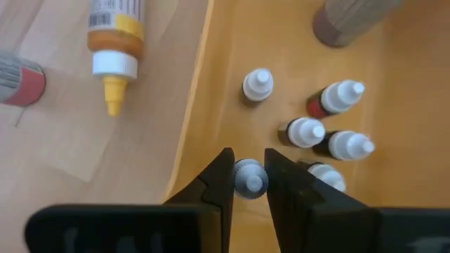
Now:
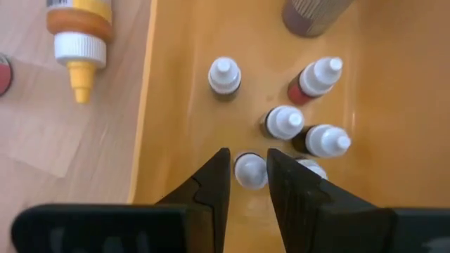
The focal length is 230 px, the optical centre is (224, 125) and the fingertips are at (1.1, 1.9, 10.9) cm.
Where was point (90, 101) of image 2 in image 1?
[120, 113]
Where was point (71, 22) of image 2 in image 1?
[109, 42]
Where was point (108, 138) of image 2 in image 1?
[132, 148]
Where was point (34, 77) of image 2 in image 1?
[66, 85]
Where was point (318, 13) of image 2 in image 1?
[347, 25]
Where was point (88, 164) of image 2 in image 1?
[113, 170]
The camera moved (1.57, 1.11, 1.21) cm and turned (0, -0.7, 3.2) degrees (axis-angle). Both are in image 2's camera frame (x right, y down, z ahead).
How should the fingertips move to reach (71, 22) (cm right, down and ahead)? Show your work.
Same point in image 1: (109, 42)
Lens distortion: small
Corrected for the turn = (109, 42) rotated by (0, 0.7, -3.2) degrees = (108, 49)
Shift in x = 108 - 71 = 37 px
Pixels from centre = 108 - 224 = -116 px
Depth = (focal length × move right - pixels from centre × move ahead) / shift = (230 × 1.57 - (-116) × 1.21) / 37 = (361.1 - (-140.36)) / 37 = 501.46 / 37 = 13.6 cm
Right of the camera = (x - centre x) × depth / focal length = (71 - 224) × 13.6 / 230 = -9.0 cm
Down from the camera = (y - centre y) × depth / focal length = (22 - 125) × 13.6 / 230 = -6.1 cm
From the fingertips = (right, down, depth) - fingertips = (-9.0, -6.1, 13.6) - (1.1, 1.9, 10.9) = (-10.1, -8.0, 2.7) cm
Between the fingers? no
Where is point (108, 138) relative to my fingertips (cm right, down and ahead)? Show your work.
Same point in image 1: (132, 148)
Lens distortion: small
Corrected for the turn = (132, 148) rotated by (0, 0.7, -3.2) degrees = (137, 153)
Shift in x = 137 - 108 = 29 px
Pixels from centre = 137 - 224 = -87 px
Depth = (focal length × move right - pixels from centre × move ahead) / shift = (230 × 1.57 - (-87) × 1.21) / 29 = (361.1 - (-105.27)) / 29 = 466.37 / 29 = 16.1 cm
Right of the camera = (x - centre x) × depth / focal length = (108 - 224) × 16.1 / 230 = -8.1 cm
Down from the camera = (y - centre y) × depth / focal length = (138 - 125) × 16.1 / 230 = 0.9 cm
From the fingertips = (right, down, depth) - fingertips = (-8.1, 0.9, 16.1) - (1.1, 1.9, 10.9) = (-9.2, -1.0, 5.2) cm
Between the fingers? no
